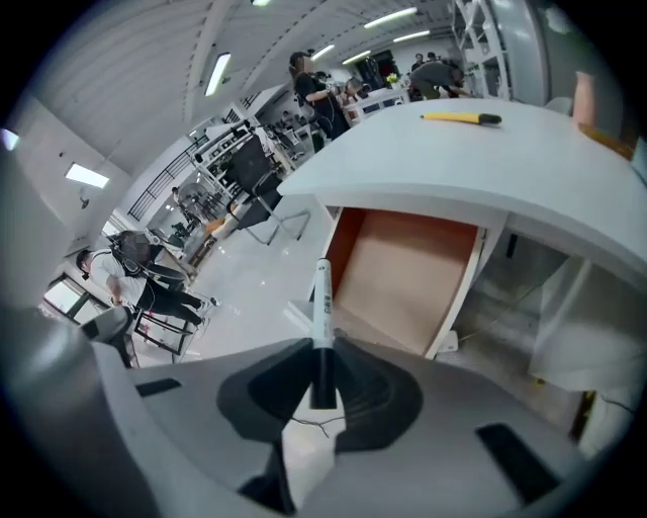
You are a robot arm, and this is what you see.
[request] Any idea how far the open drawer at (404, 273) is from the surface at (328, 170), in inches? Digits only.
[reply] 10.7
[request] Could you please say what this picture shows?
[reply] A gripper holds a marker-like object near an open, empty-looking drawer under a white table, with people and equipment in a large room behind.
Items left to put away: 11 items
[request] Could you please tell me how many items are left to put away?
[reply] There are 11 items left to put away.
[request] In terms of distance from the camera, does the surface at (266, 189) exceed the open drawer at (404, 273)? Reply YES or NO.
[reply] YES.
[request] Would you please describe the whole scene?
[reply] The view is a wide, fisheye-like image of a bright indoor workspace with a shiny floor and ceiling lights. In front, a gripper holds a white and dark marker-like object beside a white table with an open drawer, and a yellow and black tool lies on the tabletop. Several people, a dark chair and various equipment can be seen in the background.
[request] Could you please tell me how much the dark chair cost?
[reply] Sorry, the photo can't show that.
